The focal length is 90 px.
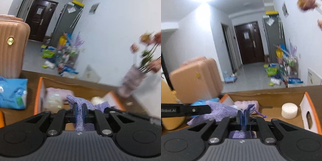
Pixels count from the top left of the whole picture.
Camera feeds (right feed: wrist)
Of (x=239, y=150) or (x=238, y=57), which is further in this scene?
(x=238, y=57)

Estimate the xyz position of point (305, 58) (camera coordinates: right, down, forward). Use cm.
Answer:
(99.7, -37.6, 120.7)

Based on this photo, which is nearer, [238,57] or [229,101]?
[229,101]

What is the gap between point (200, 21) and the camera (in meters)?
2.279

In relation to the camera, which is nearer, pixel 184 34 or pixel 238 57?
pixel 184 34

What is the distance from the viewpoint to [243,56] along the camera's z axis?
4.636m

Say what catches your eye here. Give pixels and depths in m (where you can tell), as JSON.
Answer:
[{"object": "purple fabric pouch", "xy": [222, 111]}, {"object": "orange-rimmed cardboard box", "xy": [311, 106], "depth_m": 0.218}, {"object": "white round puff", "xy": [289, 112], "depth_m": 0.273}]

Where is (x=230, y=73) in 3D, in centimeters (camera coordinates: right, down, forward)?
(-40.8, -25.8, 342.3)

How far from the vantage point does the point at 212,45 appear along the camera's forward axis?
8.240ft

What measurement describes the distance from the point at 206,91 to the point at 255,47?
4323 mm

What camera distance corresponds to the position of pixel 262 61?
4506 millimetres

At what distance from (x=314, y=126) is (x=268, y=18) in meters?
2.955

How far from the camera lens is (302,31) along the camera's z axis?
109.0cm

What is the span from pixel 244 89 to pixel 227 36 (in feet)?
8.238

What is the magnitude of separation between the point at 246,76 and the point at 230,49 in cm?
138.2

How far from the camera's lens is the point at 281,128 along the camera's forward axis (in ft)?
0.215

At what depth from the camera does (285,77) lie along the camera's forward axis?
2.001 metres

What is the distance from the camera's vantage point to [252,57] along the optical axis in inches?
179.67
